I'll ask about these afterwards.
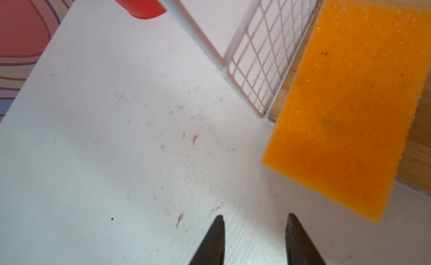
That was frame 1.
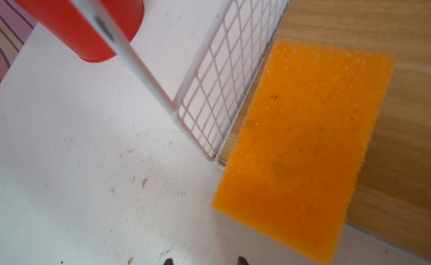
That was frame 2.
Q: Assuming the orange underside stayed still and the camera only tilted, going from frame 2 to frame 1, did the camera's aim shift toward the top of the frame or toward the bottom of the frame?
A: toward the bottom of the frame
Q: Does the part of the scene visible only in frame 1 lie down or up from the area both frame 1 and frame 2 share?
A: down
